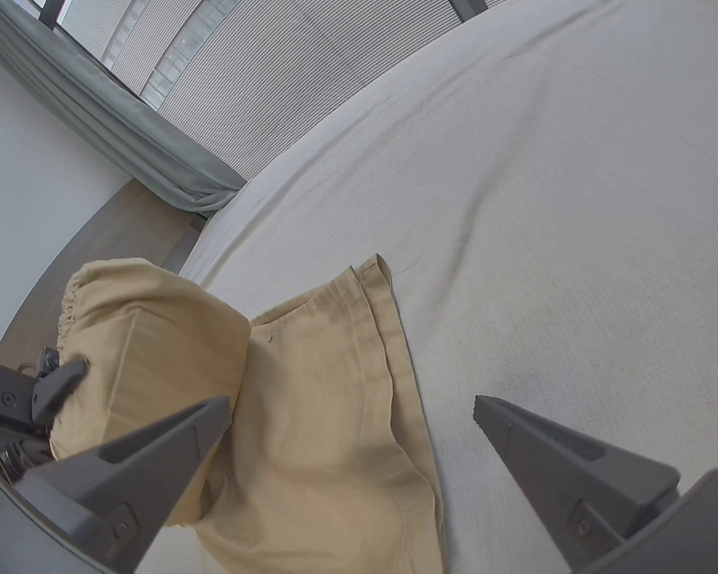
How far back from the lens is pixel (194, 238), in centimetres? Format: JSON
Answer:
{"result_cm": 121.6}
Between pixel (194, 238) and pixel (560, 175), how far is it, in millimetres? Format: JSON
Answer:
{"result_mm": 1474}
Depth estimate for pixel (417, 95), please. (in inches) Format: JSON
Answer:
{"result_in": 16.9}
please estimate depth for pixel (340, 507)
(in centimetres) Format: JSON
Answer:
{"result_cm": 14.2}
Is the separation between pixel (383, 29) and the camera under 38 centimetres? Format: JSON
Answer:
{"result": false}
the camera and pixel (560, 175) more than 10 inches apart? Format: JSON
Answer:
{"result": false}
